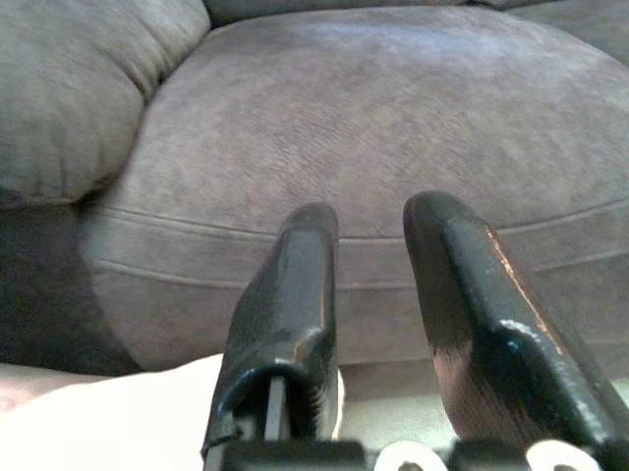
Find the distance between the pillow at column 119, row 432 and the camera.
The camera is 27.4 cm from the pillow at column 119, row 432.
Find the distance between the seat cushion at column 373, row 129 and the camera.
The camera is 30.4 cm from the seat cushion at column 373, row 129.
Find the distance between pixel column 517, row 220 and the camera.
The camera is 29.3 cm from pixel column 517, row 220.
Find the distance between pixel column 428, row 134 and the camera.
The camera is 30.2 cm from pixel column 428, row 134.
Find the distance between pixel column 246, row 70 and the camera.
The camera is 37.0 cm from pixel column 246, row 70.
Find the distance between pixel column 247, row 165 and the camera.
The camera is 29.1 cm from pixel column 247, row 165.
